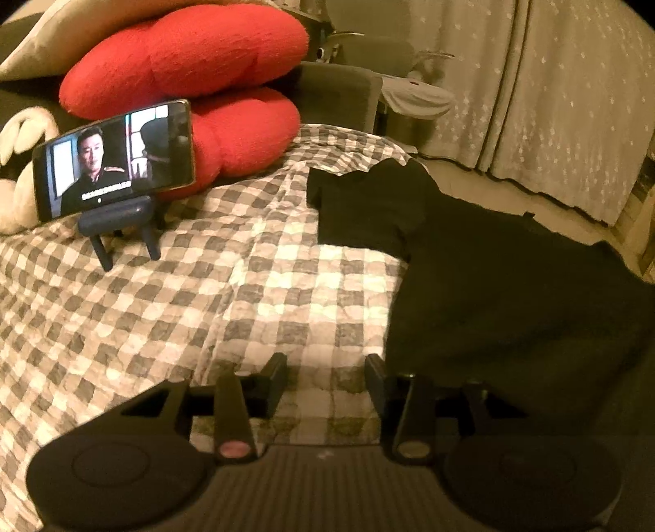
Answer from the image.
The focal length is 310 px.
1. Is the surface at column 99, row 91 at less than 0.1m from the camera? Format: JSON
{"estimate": false}
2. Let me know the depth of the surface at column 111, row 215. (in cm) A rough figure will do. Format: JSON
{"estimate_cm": 21}
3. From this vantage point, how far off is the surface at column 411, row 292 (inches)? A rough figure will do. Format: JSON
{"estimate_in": 8}
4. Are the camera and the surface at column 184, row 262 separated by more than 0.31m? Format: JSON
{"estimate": false}
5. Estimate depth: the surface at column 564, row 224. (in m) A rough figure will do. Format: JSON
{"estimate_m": 1.35}
